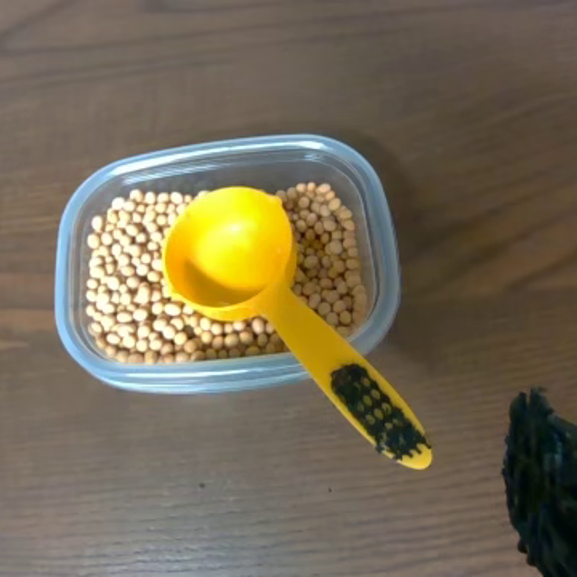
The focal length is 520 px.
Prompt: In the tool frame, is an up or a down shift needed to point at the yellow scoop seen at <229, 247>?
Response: down

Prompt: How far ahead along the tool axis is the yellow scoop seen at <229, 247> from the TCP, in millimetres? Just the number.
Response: 181

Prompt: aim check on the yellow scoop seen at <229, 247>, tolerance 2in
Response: yes

